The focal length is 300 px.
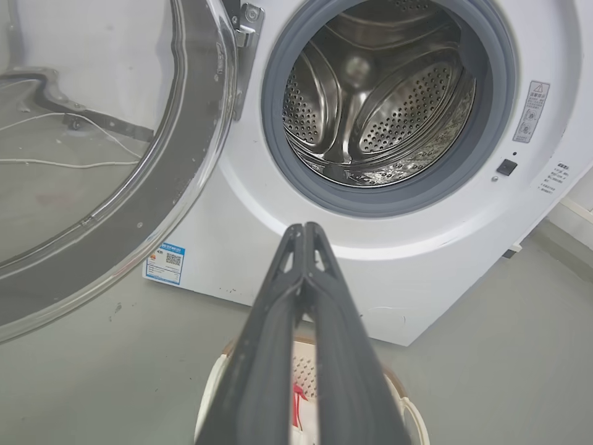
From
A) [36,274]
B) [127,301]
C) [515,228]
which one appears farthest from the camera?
[127,301]

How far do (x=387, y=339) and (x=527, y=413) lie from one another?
404 millimetres

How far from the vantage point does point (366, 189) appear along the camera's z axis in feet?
1.736

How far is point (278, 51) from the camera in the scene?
1.239 feet

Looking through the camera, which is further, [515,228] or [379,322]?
[379,322]

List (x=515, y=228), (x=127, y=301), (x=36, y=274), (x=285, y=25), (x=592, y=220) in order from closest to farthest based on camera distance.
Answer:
(x=36, y=274), (x=285, y=25), (x=515, y=228), (x=127, y=301), (x=592, y=220)

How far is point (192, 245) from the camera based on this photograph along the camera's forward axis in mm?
562

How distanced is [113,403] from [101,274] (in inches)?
12.65

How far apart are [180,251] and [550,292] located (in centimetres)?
139.9

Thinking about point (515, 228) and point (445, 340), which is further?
point (445, 340)

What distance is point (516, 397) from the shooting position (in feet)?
2.378

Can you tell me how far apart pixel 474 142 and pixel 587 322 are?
1.183 m

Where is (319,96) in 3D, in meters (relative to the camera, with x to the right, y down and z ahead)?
(0.056, -0.319, 0.751)

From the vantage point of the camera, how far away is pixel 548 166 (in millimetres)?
411

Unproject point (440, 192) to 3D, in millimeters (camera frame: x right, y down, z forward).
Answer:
(232, -49, 478)

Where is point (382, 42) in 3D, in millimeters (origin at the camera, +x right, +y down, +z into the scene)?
(197, -414, 669)

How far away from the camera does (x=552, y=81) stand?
36.2 centimetres

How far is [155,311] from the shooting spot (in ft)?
2.028

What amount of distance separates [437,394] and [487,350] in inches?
10.47

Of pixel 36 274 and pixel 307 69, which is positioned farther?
pixel 307 69

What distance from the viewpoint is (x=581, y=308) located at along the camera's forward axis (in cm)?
114.3

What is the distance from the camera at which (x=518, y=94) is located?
37.9 cm

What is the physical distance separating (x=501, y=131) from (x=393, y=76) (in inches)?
14.91
